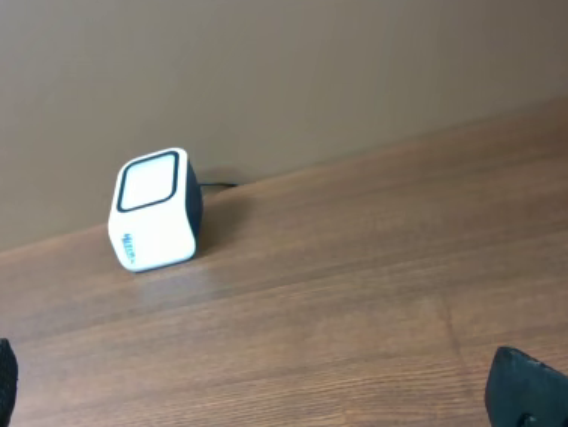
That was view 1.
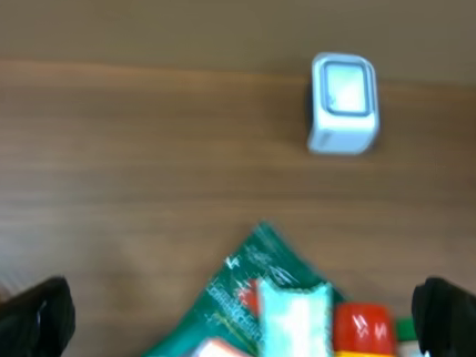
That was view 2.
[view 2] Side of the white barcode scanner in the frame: right.
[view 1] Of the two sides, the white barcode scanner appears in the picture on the left.
